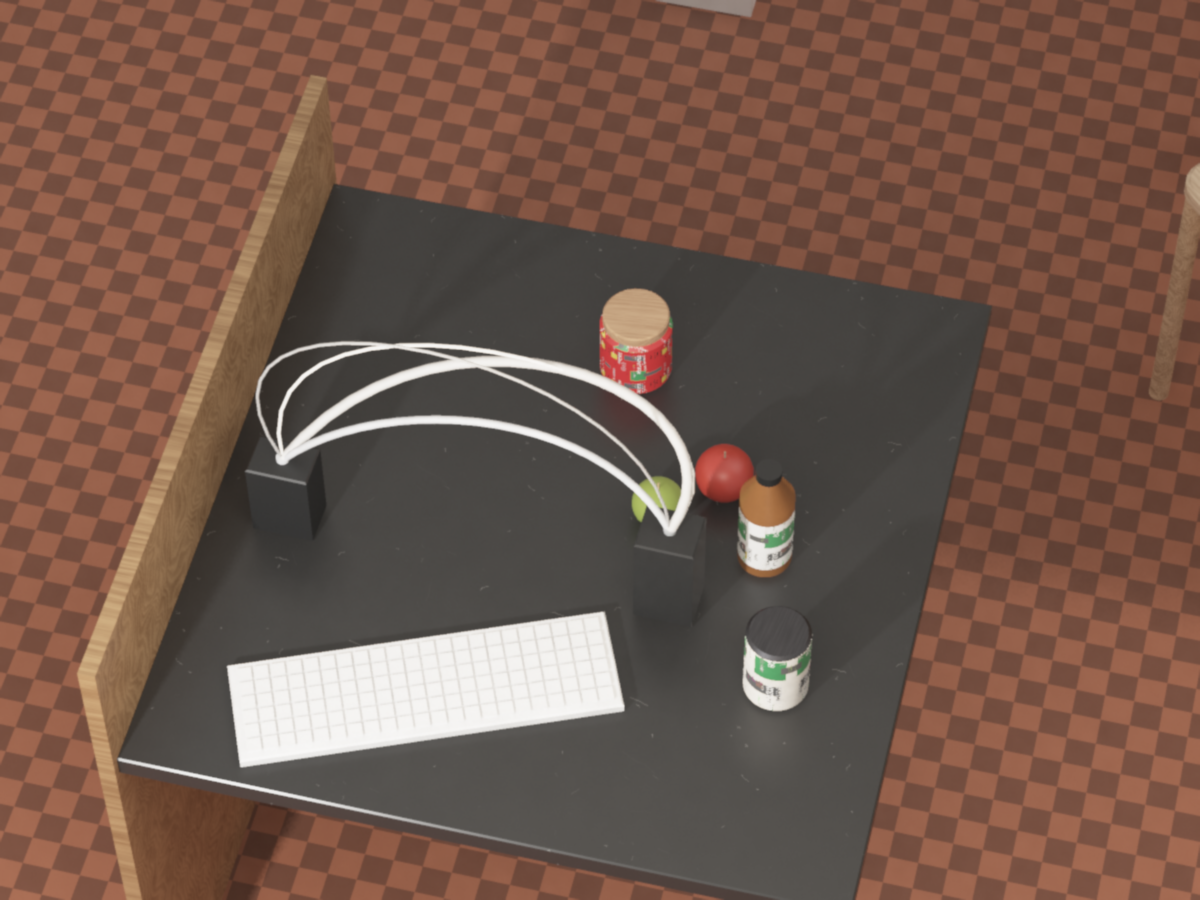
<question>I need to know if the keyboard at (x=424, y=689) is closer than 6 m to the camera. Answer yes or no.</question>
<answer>Yes</answer>
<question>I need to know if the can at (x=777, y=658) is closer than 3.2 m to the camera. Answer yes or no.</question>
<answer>No</answer>
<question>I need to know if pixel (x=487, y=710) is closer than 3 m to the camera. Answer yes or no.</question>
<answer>No</answer>
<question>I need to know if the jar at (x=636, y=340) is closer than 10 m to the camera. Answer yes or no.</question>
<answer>Yes</answer>
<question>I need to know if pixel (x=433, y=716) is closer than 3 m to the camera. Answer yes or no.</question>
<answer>No</answer>
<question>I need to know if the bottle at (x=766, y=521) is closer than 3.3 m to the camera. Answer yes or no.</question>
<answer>No</answer>
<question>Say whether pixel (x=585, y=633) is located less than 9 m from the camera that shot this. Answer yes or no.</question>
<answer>Yes</answer>
